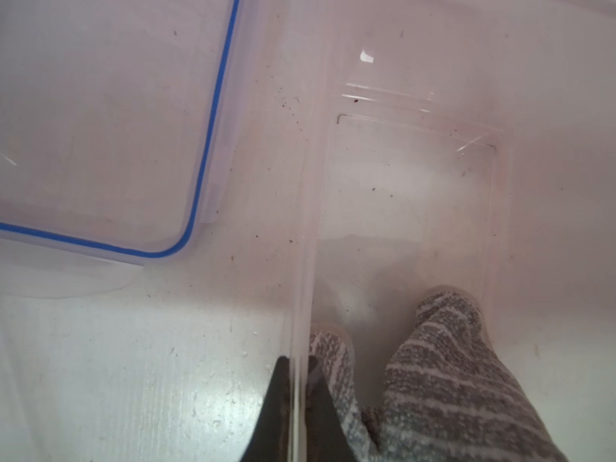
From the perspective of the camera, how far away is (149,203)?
141 millimetres

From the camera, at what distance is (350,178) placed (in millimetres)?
164

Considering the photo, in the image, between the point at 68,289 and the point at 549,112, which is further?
the point at 549,112

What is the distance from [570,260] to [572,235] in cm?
1.7

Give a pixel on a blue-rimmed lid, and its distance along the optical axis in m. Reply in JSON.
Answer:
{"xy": [74, 121], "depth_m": 0.135}

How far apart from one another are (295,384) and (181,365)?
3.63 inches

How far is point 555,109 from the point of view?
195mm

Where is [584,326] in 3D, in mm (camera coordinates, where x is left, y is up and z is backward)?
(-194, -63, -194)

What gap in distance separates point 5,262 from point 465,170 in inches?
10.87

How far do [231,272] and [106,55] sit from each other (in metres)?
0.137

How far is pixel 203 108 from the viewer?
0.148m

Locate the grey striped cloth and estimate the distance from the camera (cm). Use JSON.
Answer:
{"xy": [442, 384], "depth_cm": 11.3}

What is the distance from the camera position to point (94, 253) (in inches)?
5.33

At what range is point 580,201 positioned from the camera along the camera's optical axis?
0.646 feet

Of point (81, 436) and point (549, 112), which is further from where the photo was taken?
point (549, 112)

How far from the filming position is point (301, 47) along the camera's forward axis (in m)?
0.160

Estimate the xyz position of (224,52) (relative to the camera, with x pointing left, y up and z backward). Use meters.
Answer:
(0.051, 0.101, -0.151)

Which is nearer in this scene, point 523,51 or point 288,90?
point 288,90

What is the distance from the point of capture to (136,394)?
13.9cm
